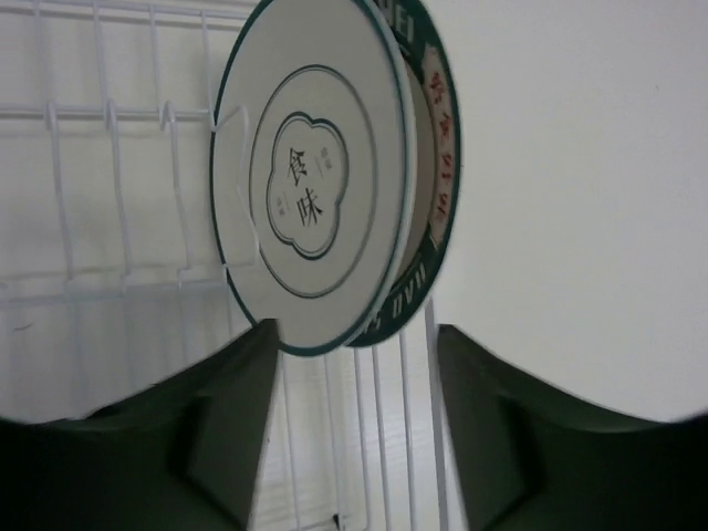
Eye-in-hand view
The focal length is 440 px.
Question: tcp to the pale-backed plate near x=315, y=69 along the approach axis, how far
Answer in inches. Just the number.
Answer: 4.4

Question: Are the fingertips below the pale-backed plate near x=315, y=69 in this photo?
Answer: yes

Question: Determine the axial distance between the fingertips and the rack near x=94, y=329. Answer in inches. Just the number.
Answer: 2.8

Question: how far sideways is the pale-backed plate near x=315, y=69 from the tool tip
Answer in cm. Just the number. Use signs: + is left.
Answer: 1.7

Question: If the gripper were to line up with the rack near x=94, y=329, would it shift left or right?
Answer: left

